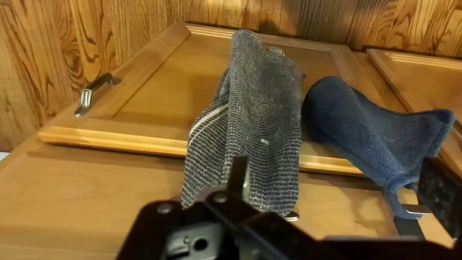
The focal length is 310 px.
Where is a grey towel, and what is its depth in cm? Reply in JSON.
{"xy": [247, 125], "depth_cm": 33.3}
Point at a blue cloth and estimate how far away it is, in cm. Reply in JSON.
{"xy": [346, 126], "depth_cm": 38.4}
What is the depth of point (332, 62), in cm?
75.7
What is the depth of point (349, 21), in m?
0.97
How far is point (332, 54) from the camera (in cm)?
80.5
